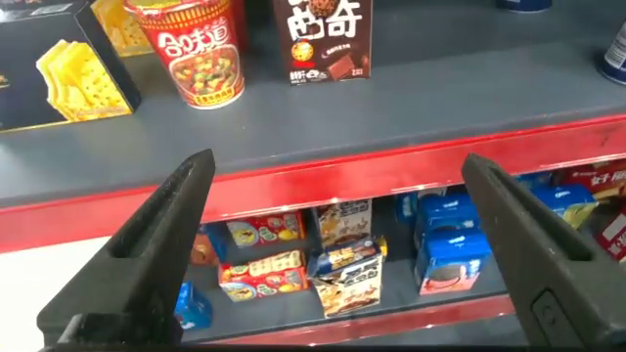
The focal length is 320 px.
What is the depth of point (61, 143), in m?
0.31
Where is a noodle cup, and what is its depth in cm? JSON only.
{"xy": [199, 52], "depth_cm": 28.1}
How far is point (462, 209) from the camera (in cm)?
55.4
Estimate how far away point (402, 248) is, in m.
0.65
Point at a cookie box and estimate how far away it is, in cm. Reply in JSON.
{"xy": [323, 39], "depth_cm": 31.2}
